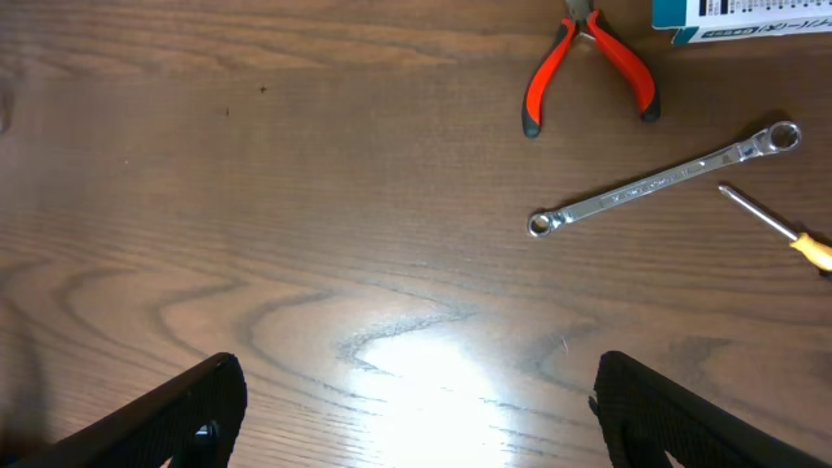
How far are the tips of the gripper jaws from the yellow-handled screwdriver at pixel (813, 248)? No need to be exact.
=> Approximately 0.28 meters
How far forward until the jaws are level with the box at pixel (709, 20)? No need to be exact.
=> Approximately 0.21 meters
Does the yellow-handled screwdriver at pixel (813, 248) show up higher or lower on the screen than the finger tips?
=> Higher
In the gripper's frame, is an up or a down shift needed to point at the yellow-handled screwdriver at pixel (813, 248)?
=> Down
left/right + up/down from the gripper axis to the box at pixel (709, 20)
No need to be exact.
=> Right by 0.17 meters / up by 0.08 meters
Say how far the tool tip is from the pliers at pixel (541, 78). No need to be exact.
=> Approximately 0.25 meters
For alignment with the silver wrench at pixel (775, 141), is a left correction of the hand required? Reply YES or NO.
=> NO
